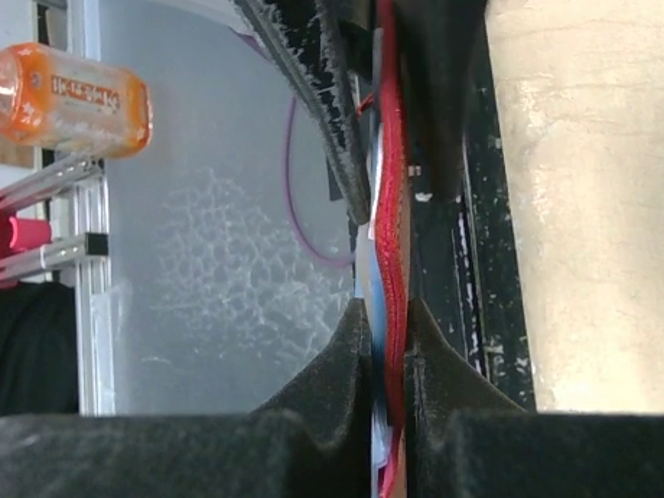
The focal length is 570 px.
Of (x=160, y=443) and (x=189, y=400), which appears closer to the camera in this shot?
(x=160, y=443)

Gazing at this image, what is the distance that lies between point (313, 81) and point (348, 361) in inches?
2.25

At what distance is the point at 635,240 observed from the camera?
0.352 m

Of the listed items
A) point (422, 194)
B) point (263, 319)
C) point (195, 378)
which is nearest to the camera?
point (422, 194)

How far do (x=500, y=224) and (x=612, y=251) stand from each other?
85 millimetres

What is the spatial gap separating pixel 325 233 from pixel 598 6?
286 millimetres

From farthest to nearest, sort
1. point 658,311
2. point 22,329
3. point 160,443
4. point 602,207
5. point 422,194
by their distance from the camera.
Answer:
point 22,329 → point 422,194 → point 602,207 → point 658,311 → point 160,443

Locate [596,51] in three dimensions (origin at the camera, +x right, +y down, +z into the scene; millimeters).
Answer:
(183, -137, 373)

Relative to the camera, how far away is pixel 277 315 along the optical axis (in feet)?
1.827

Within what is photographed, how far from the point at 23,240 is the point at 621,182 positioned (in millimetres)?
846

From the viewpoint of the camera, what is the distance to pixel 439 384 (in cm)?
8.5

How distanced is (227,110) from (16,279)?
0.499 m

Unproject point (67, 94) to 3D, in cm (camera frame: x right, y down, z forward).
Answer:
(-27.6, -16.2, 62.1)

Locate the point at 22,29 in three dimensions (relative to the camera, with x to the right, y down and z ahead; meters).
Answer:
(-1.353, -0.965, 2.619)

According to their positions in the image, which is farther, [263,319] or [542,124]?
[263,319]

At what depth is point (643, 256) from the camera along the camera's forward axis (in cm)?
34.9

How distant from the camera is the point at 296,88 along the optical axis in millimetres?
121

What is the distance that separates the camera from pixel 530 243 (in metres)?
0.400

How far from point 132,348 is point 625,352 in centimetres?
57.3

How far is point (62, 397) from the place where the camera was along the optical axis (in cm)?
105.2

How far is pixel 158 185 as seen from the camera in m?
0.697

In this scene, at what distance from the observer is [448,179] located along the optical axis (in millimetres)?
139
